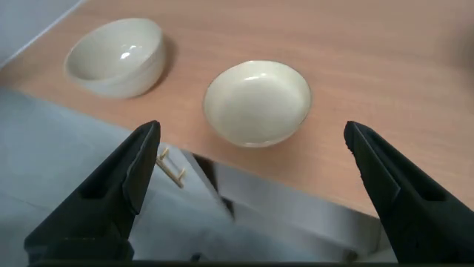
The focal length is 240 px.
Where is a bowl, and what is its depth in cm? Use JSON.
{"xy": [115, 56], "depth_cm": 41.0}
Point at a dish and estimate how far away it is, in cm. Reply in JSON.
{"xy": [258, 101], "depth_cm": 33.9}
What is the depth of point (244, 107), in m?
0.336
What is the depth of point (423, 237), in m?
0.071
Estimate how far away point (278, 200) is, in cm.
62.1
